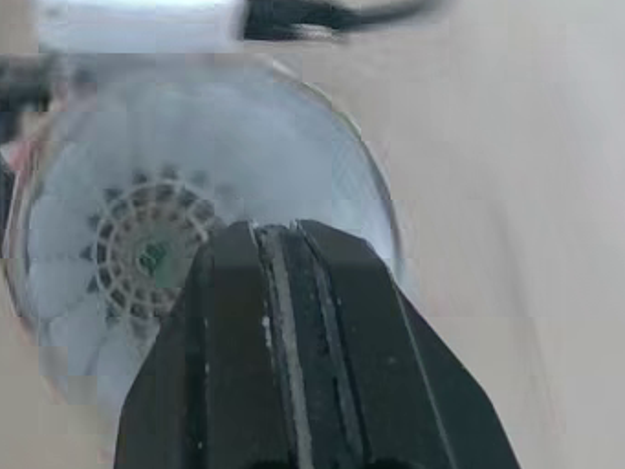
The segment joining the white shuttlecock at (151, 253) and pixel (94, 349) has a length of 2 centimetres.
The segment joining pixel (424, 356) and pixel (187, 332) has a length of 2 centimetres.
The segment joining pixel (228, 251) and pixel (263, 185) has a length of 6 centimetres.
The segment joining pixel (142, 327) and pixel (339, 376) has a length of 8 centimetres.
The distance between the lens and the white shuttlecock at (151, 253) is 13 centimetres.
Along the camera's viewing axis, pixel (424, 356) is 7 centimetres out.
